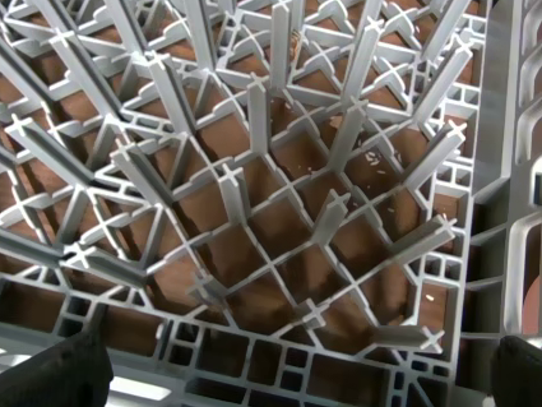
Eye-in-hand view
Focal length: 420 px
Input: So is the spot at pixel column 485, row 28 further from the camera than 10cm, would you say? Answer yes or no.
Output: Yes
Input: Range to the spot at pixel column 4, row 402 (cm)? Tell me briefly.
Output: The camera is 6.8cm from the spot at pixel column 4, row 402.
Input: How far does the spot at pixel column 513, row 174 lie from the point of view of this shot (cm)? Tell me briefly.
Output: The depth is 23.6cm.
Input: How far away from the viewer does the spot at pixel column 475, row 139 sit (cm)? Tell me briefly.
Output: Its depth is about 29.4cm.
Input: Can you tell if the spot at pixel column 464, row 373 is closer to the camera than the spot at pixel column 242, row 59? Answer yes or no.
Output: Yes
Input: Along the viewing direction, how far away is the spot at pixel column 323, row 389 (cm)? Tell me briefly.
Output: 25.0cm or so.
